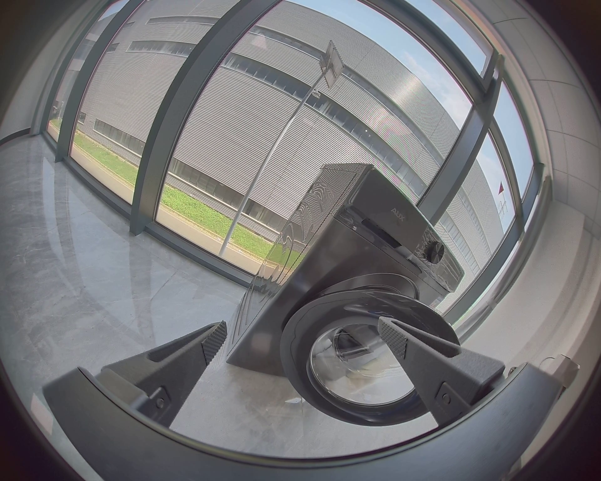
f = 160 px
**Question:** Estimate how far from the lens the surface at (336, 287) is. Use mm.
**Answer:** 383 millimetres.

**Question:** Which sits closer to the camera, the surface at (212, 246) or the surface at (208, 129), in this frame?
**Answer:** The surface at (208, 129).

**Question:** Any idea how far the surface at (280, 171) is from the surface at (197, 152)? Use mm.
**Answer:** 476 millimetres.

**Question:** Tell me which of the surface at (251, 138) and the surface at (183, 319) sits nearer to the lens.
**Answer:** The surface at (183, 319).

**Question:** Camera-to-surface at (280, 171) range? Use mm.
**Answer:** 808 millimetres.

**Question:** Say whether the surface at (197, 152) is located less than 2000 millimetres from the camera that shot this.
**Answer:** Yes.

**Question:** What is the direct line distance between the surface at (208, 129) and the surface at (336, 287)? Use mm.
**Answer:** 955 millimetres.

